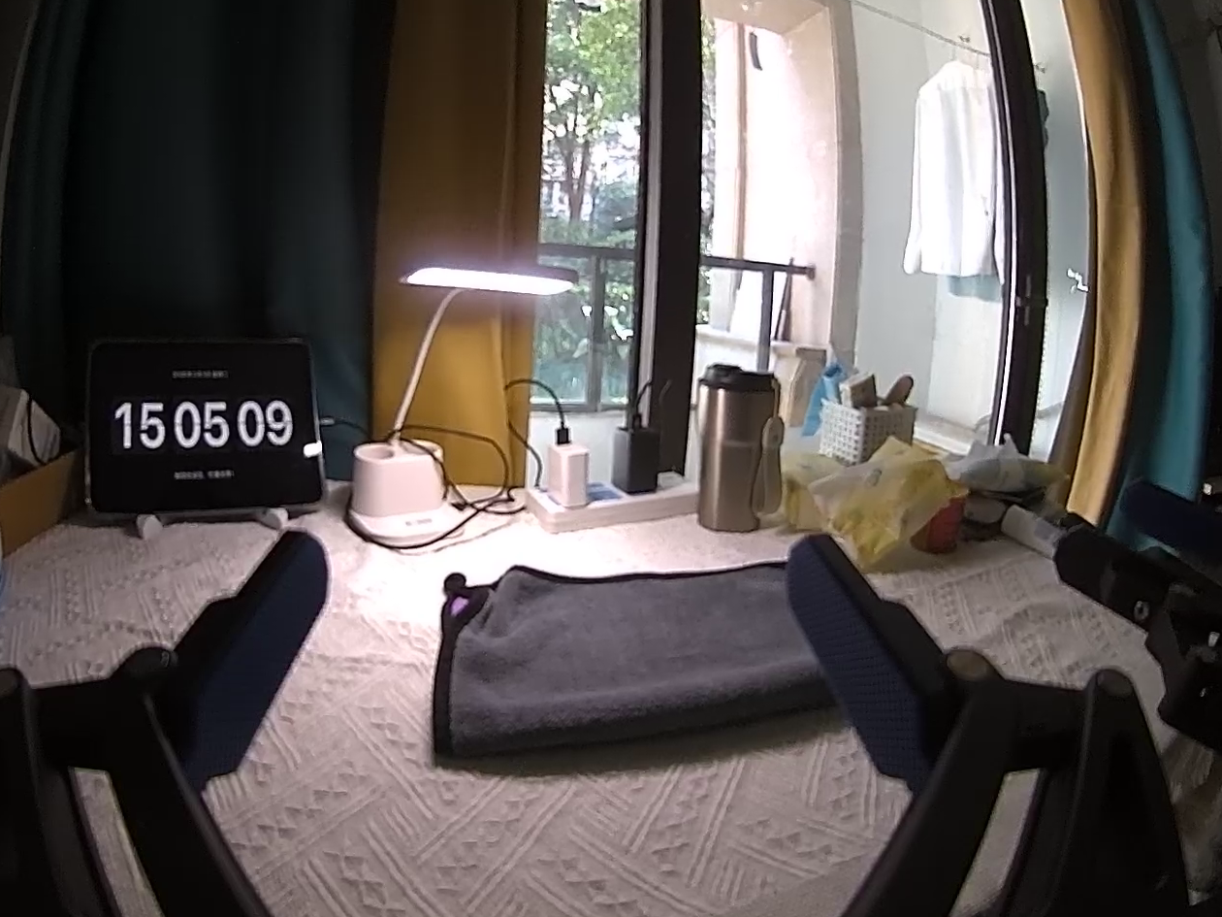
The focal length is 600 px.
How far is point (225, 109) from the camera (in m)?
0.531
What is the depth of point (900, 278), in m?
2.260
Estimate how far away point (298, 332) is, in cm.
61.0
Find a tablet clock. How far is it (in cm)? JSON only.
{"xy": [205, 424], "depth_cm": 52.4}
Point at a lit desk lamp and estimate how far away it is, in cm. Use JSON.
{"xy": [401, 487], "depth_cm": 56.6}
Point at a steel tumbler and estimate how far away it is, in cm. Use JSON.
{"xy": [736, 463], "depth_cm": 57.2}
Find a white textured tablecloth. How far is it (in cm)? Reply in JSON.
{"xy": [382, 846], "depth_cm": 19.4}
